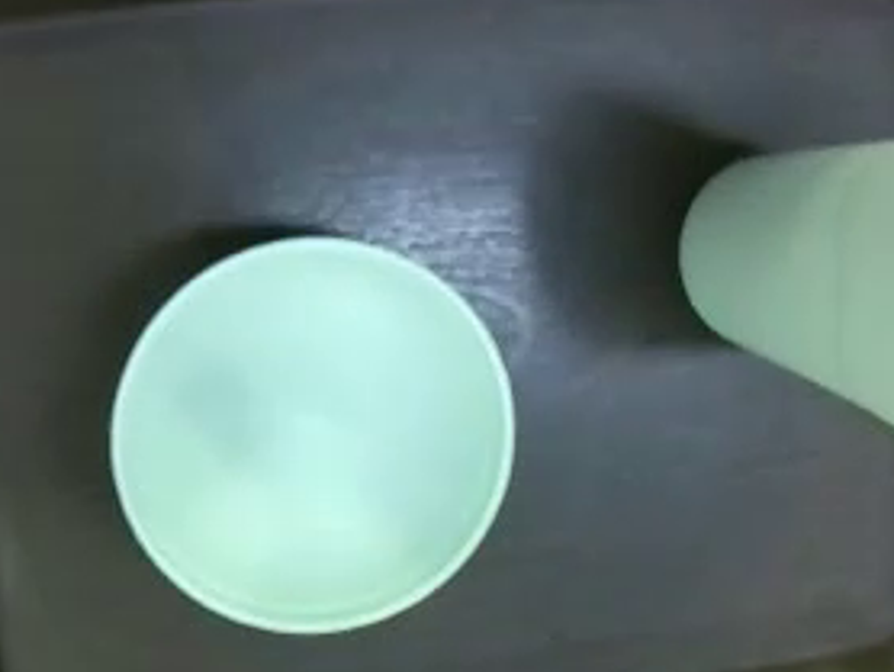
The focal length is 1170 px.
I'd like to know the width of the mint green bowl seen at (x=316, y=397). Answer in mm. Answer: 123 mm.
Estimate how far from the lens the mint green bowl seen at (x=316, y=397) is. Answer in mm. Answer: 365 mm.
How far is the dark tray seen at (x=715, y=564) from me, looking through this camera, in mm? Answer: 451 mm.
